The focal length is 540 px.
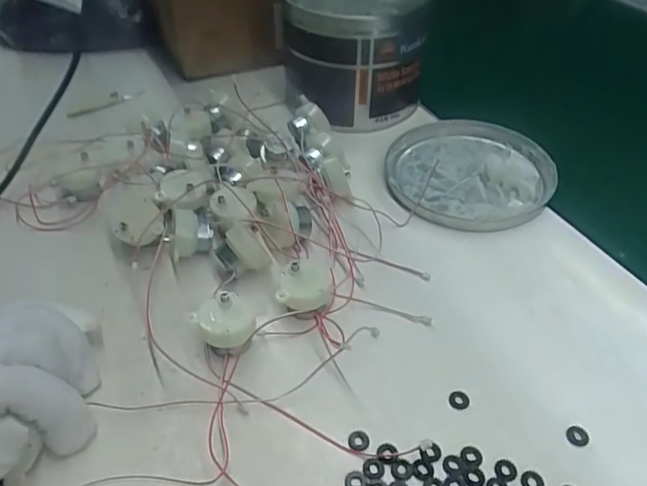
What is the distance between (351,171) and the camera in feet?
1.425

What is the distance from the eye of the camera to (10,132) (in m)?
0.733

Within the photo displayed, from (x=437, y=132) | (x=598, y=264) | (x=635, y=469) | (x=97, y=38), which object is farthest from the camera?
(x=97, y=38)

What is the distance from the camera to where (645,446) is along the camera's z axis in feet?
0.902

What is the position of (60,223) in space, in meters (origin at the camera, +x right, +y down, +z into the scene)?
(-0.192, -0.014, 0.396)

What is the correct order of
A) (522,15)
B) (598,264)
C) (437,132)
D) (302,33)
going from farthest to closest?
(522,15) → (437,132) → (302,33) → (598,264)

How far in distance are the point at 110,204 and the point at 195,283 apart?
0.098 m

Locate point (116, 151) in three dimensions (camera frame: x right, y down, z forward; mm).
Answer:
(-165, -74, 435)

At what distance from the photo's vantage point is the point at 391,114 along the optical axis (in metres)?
0.487

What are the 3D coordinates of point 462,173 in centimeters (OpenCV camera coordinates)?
(11.3, -5.6, 44.1)

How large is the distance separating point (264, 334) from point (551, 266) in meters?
0.193

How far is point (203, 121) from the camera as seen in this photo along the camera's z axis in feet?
1.516

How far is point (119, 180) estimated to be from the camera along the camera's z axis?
38.6 centimetres

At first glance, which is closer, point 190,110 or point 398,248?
point 398,248

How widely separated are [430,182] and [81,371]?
0.922 ft

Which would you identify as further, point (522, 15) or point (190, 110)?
point (522, 15)

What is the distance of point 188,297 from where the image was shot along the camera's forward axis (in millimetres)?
338

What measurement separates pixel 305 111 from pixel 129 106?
16.1 cm

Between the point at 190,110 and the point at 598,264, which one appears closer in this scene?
the point at 598,264

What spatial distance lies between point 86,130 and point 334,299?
11.57 inches

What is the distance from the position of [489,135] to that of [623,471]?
11.35 inches

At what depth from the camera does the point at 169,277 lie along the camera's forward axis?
0.355m

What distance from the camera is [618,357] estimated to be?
312mm
